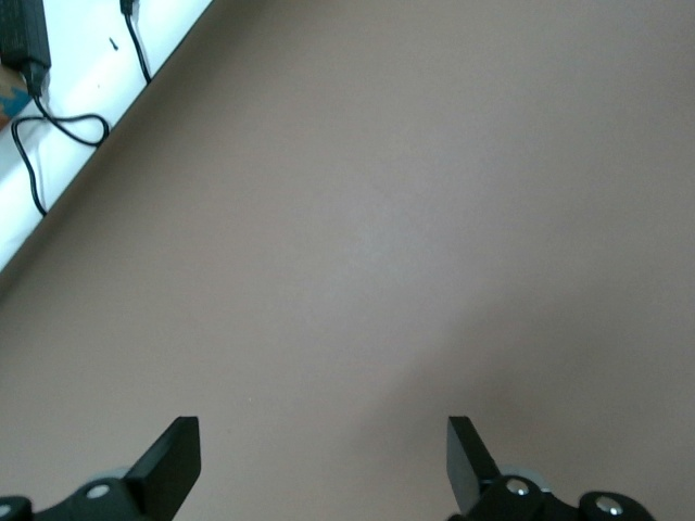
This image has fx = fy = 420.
Operator: What distance separates pixel (628, 294) from the camera? Reply in plain English.
Robot: The distance between the lens and pixel (628, 294) is 395 mm.
Operator: Give me the range from the camera to the table @ (369, 217). Reply in plain English.
Robot: Relative to the camera, the table @ (369, 217) sits at a depth of 449 mm.
Operator: What's the depth to pixel (143, 330)? Reply in plain English.
Robot: The photo places pixel (143, 330) at a depth of 500 mm.
